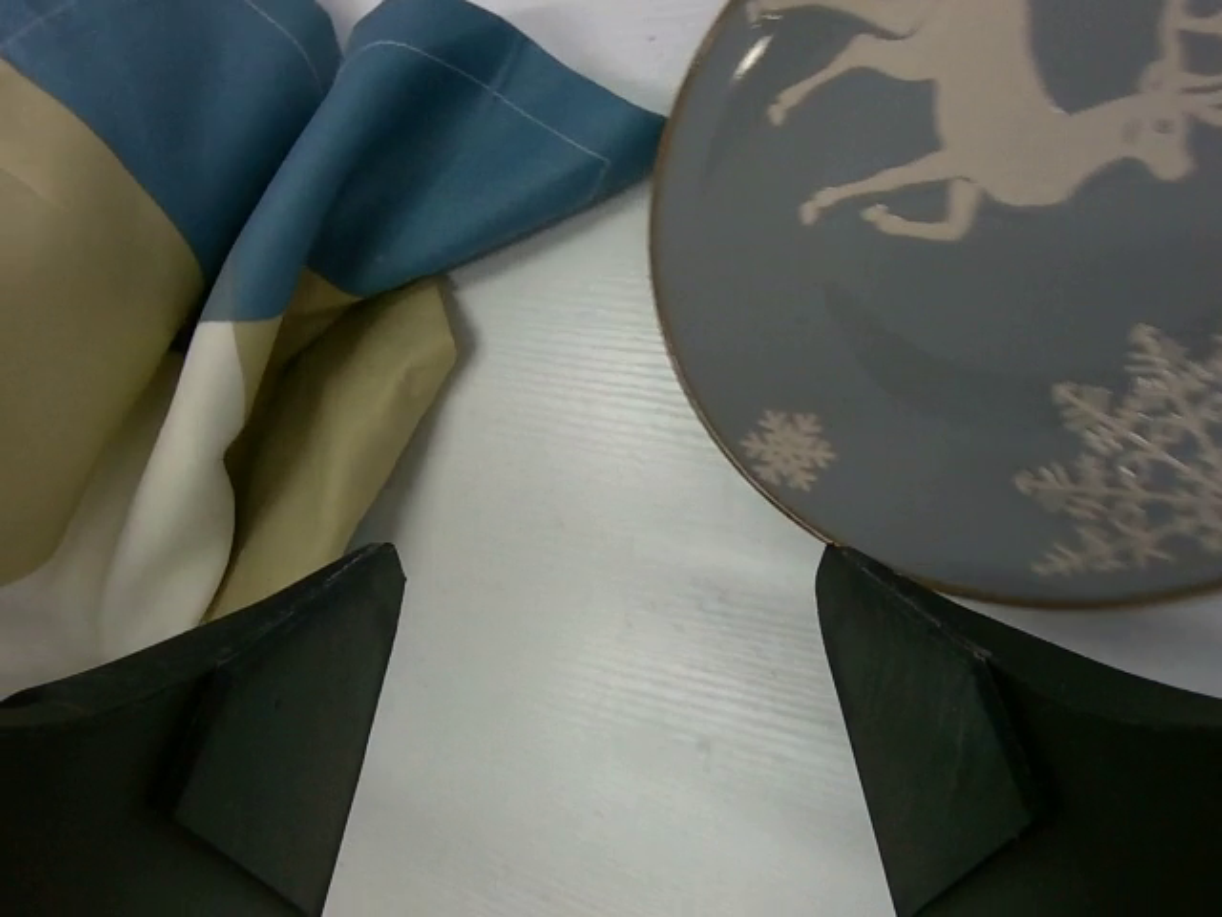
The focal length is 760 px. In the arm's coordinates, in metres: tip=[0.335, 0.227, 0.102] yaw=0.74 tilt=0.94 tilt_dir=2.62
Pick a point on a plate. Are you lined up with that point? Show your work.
Plate: at (957, 344)
Spot straight below the gripper: (732, 527)
Gap right in the image ≈ 0.067 m
Gap up in the image ≈ 0.053 m
Image right, in the arm's axes = (cos(yaw), sin(yaw)) = (cos(0.74), sin(0.74)) = (0.738, 0.674)
Image up, in the arm's axes = (-sin(yaw), cos(yaw)) = (-0.674, 0.738)
Move = gap right × image right + gap up × image up = 0.067 × (0.738, 0.674) + 0.053 × (-0.674, 0.738) = (0.014, 0.084) m
New position = tip + move = (0.335, 0.227) + (0.014, 0.084) = (0.349, 0.311) m
Distance to move = √(0.014² + 0.084²) = 0.085 m
Lined up (within 0.02 m)? 0.085 ≥ 0.02, so no
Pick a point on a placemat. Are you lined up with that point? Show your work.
Placemat: at (231, 289)
Spot straight below the gripper: (732, 527)
Gap right in the image ≈ -0.149 m
Gap up in the image ≈ 0.078 m
Image right, in the arm's axes = (cos(yaw), sin(yaw)) = (cos(0.74), sin(0.74)) = (0.738, 0.674)
Image up, in the arm's axes = (-sin(yaw), cos(yaw)) = (-0.674, 0.738)
Move = gap right × image right + gap up × image up = -0.149 × (0.738, 0.674) + 0.078 × (-0.674, 0.738) = (-0.163, -0.043) m
New position = tip + move = (0.335, 0.227) + (-0.163, -0.043) = (0.172, 0.184) m
Distance to move = √((-0.163)² + (-0.043)²) = 0.169 m
Lined up (within 0.02 m)? 0.169 ≥ 0.02, so no
